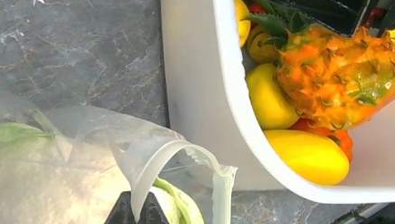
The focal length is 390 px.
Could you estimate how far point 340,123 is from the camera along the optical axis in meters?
0.387

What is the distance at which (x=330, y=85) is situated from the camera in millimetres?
370

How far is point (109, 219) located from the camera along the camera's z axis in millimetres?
110

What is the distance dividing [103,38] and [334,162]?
256mm

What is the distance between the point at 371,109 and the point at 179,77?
0.177 m

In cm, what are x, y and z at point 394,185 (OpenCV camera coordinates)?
(18.3, 7.0, 39.1)

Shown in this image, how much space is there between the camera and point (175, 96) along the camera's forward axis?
1.289 feet

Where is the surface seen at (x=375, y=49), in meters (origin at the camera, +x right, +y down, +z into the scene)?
(0.148, -0.051, 0.362)

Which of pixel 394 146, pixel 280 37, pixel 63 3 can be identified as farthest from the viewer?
pixel 394 146

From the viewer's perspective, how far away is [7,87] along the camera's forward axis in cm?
33.1

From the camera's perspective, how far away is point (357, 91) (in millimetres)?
368

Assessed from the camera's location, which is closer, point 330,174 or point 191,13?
point 191,13

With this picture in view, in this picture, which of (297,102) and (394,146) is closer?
(297,102)

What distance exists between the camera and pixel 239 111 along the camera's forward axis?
291 mm

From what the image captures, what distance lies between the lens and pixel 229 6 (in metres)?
0.314

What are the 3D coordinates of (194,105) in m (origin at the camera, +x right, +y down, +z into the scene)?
(-0.004, -0.005, 0.354)

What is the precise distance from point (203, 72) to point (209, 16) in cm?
4.4

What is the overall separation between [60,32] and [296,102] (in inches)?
9.45

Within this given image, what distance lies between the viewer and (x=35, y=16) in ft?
1.195

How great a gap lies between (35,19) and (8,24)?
25 millimetres

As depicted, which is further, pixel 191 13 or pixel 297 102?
pixel 297 102

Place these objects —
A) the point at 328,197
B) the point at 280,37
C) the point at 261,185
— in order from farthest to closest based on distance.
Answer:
the point at 280,37 → the point at 261,185 → the point at 328,197

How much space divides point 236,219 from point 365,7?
234mm
